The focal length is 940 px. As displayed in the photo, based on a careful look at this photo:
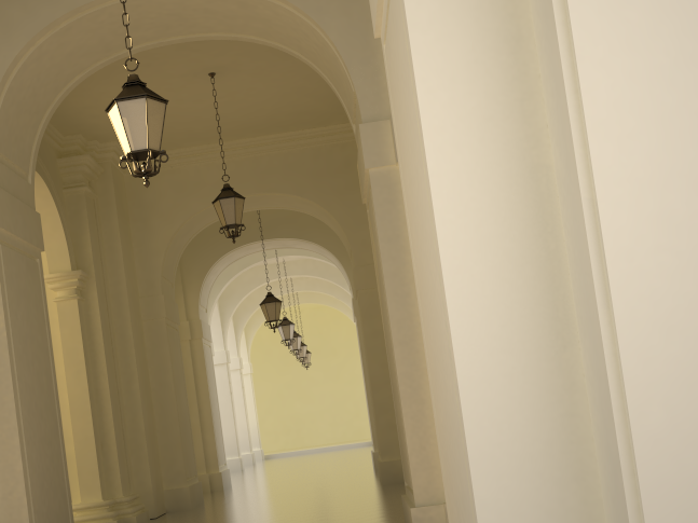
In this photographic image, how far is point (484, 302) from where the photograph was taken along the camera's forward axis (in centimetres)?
427

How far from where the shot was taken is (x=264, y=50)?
542 inches

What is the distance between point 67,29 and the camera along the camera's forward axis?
951cm

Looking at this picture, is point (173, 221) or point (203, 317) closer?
point (173, 221)

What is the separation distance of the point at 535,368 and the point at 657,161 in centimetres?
99

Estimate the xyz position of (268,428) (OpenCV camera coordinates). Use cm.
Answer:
(-374, 775, 4321)

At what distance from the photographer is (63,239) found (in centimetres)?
1517

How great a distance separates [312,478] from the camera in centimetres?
2145

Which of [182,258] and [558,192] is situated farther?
[182,258]

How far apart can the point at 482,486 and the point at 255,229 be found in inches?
721

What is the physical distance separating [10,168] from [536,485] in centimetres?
735

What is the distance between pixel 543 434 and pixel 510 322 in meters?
0.51

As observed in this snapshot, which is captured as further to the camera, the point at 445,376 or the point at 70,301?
the point at 70,301

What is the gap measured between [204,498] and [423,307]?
1497 cm

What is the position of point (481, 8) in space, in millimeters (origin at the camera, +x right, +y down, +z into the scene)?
(586, -1121, 4481)

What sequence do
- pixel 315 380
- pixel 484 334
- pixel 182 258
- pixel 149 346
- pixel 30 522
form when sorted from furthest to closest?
1. pixel 315 380
2. pixel 182 258
3. pixel 149 346
4. pixel 30 522
5. pixel 484 334

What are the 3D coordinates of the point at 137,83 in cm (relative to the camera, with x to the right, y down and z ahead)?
(-164, -136, 743)

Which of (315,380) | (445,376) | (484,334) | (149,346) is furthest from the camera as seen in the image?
(315,380)

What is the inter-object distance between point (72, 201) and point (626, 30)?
13116 millimetres

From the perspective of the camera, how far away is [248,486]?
21.3m

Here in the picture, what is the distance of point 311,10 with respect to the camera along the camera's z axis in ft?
30.3

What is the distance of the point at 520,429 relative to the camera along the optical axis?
418 cm

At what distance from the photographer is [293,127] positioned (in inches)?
686
